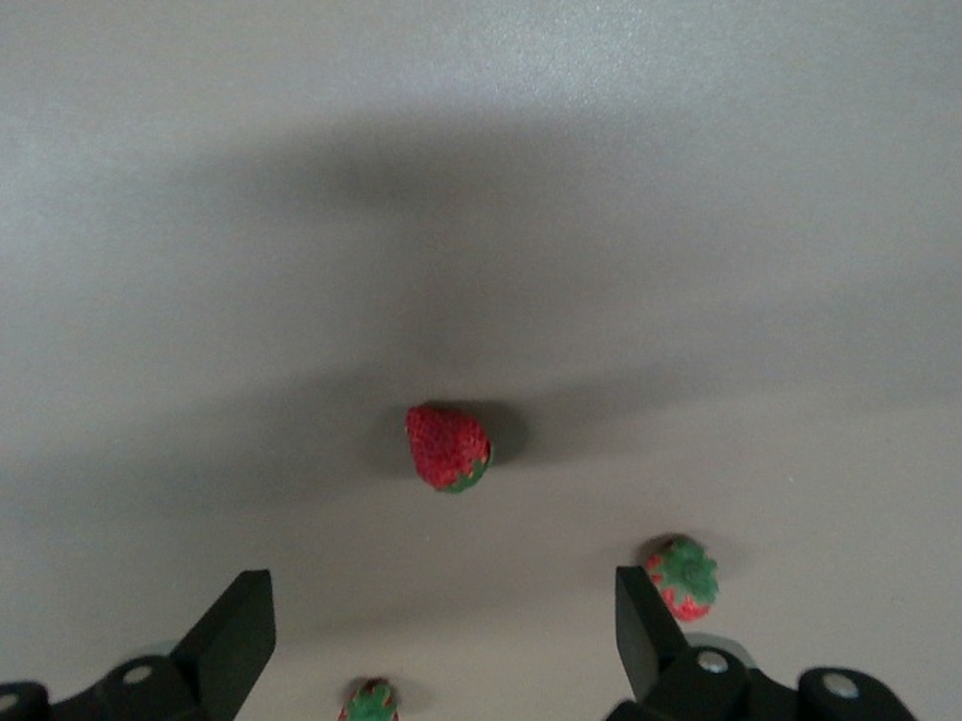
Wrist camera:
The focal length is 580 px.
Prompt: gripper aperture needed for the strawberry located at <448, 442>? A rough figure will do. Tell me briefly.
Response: I'd put it at 3 centimetres.

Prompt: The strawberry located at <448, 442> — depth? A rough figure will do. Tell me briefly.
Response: Close to 23 centimetres.

